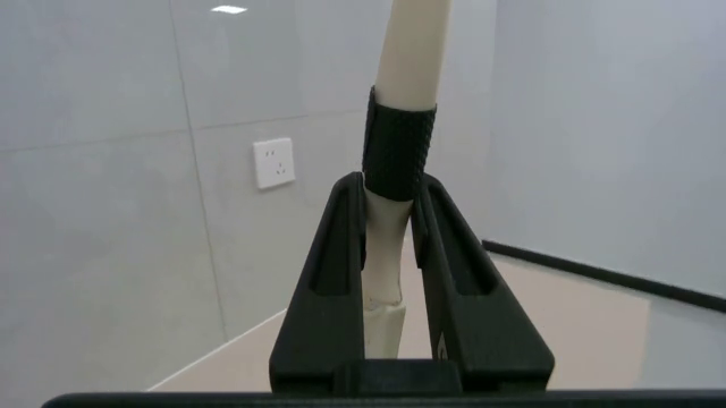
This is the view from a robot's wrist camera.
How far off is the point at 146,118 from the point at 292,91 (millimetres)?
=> Around 208 mm.
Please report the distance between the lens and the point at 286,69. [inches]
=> Maybe 21.3 in.
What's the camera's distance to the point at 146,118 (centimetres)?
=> 41.2 cm from the camera.
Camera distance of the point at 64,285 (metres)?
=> Looks like 0.380 m.
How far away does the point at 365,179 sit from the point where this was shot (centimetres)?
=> The camera is 10.8 cm from the point at 365,179.
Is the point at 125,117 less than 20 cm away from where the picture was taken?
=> No.
